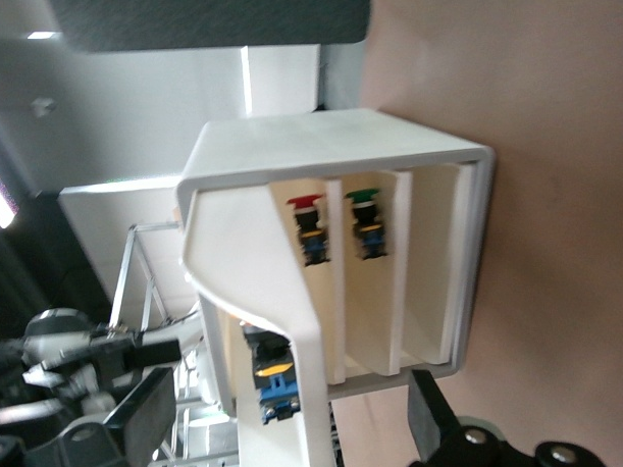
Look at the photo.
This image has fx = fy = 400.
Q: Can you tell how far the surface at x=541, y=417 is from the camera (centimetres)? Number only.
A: 34.4
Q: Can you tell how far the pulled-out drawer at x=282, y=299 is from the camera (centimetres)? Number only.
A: 20.3
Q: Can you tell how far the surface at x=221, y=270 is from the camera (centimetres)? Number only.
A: 22.5
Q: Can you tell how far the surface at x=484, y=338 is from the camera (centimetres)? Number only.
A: 42.5
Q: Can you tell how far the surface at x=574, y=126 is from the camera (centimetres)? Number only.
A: 28.3
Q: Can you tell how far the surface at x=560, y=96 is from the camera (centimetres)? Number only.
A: 29.4
